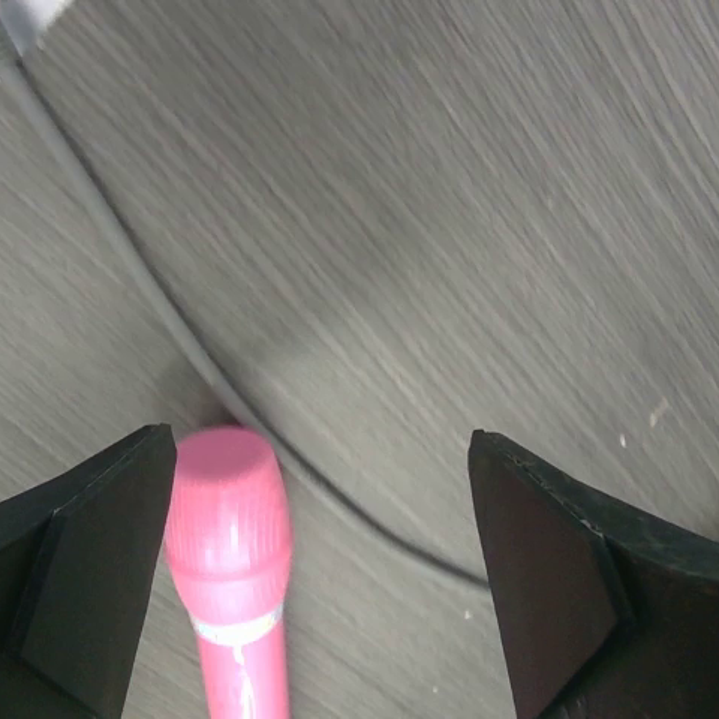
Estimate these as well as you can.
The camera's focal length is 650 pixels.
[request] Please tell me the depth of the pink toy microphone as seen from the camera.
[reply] 20.5 centimetres
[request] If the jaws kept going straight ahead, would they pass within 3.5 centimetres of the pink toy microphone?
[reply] No
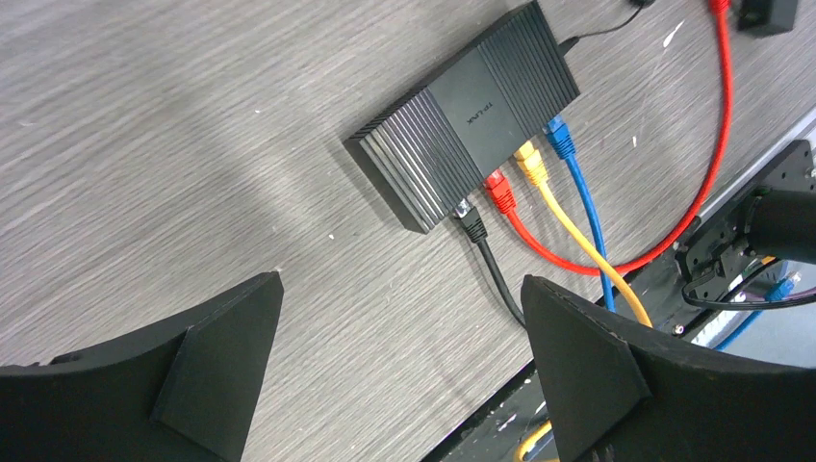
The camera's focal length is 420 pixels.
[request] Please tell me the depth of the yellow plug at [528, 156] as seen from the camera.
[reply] 26.8 centimetres
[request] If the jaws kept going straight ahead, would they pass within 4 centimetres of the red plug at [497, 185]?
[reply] No
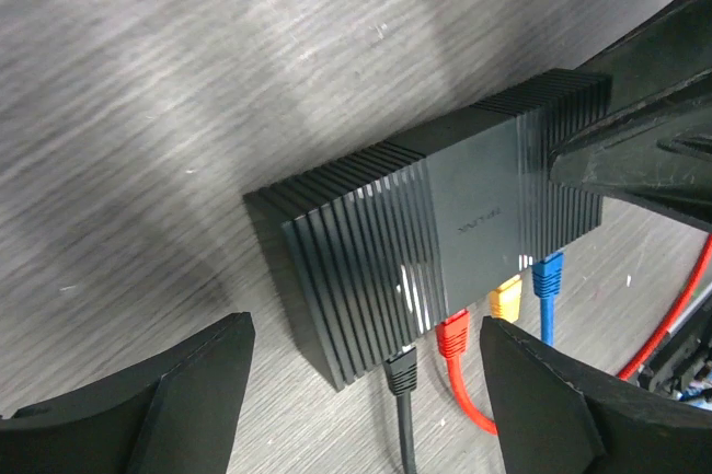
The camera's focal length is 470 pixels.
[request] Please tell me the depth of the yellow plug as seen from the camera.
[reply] 22.4 centimetres
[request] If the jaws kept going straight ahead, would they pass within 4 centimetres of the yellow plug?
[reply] No
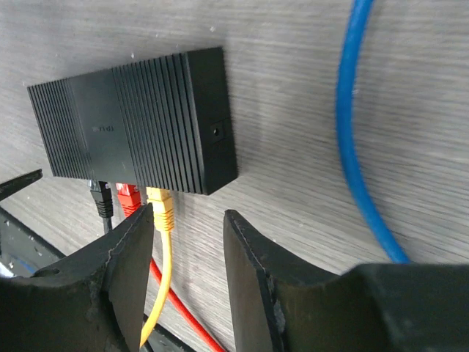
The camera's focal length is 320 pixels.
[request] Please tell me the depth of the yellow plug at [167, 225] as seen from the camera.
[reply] 19.5 centimetres
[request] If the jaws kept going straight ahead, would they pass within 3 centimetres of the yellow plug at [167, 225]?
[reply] No
